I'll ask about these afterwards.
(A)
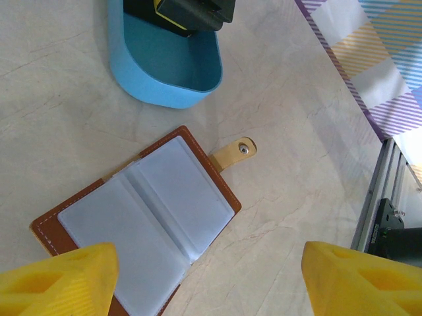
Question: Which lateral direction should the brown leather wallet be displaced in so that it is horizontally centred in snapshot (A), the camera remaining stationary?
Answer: Right

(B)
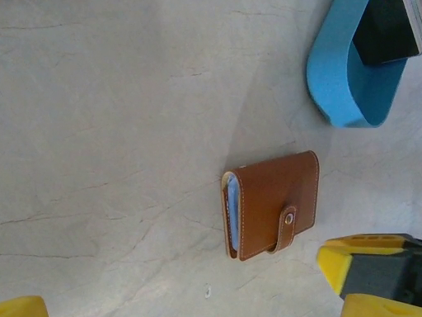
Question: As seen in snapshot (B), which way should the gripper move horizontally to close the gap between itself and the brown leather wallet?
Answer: Right

